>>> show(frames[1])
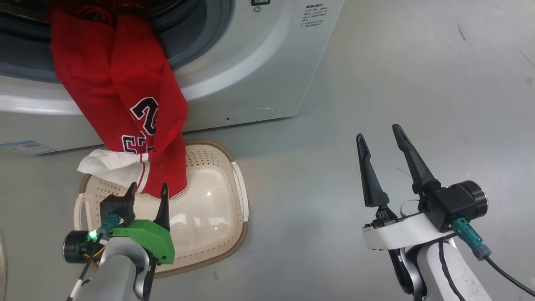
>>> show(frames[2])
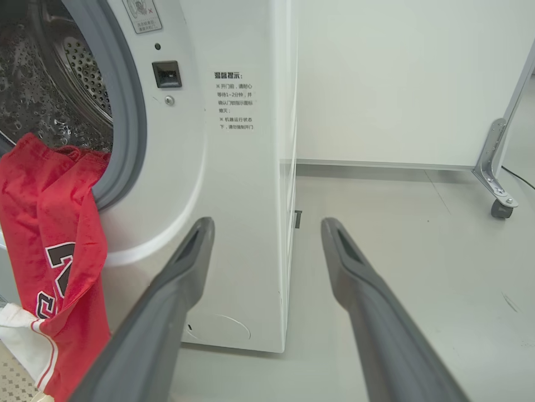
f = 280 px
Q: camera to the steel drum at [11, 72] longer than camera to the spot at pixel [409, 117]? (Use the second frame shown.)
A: no
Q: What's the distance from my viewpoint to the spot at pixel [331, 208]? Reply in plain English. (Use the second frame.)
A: I'd say 79.8 cm.
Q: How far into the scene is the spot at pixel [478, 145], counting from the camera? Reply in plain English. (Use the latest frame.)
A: Roughly 79.1 cm.
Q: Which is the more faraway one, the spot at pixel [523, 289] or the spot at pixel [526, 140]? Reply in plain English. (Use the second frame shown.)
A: The spot at pixel [526, 140], I'd say.
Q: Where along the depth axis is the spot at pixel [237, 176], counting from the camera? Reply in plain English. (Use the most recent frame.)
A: It's 24.3 cm away.
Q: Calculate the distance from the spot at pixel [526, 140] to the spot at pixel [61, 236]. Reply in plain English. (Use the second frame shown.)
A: About 155.8 cm.
